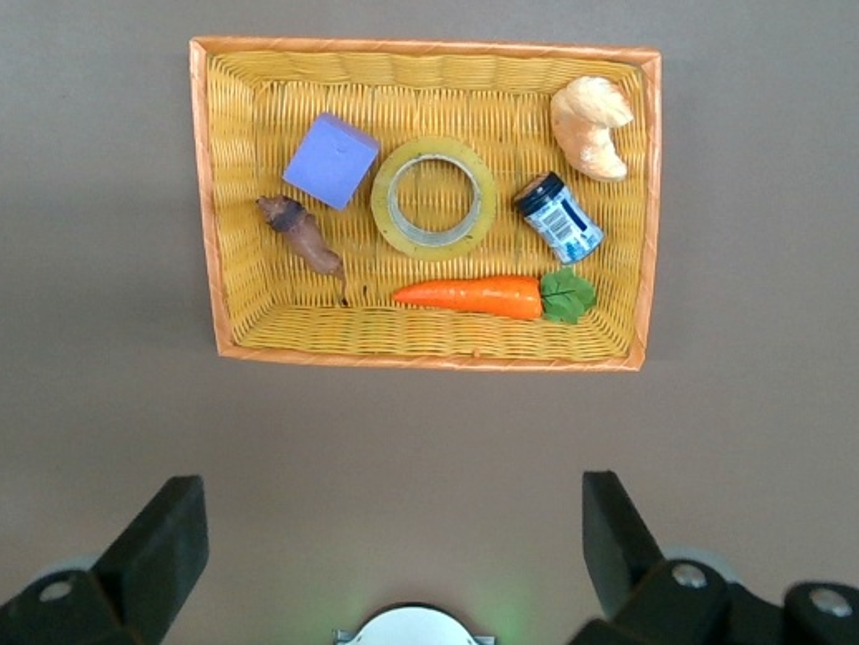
If a tracker's offset is estimated x minus true x (rightward positive), and it put the estimate on the purple cube located at 329,164 when the truth was the carrot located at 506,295, is the offset negative or positive?
Answer:
Negative
Someone behind the camera has a finger on the carrot. Should I tell them to slide it right or left to reach the purple cube located at 329,164?
Answer:
Left
If you resized a life-size image of the orange-rimmed yellow wicker tray located at 259,88 to match the actual dimensions of the tape, would you be enlarging it?
Answer:
No
Would the claim that the purple cube located at 329,164 is smaller than the tape be incorrect for the real objects?
Answer:
No
If your backpack had only a little room left, which would be harder to squeeze in: the orange-rimmed yellow wicker tray located at 259,88 or the purple cube located at 329,164?
Answer:
The orange-rimmed yellow wicker tray
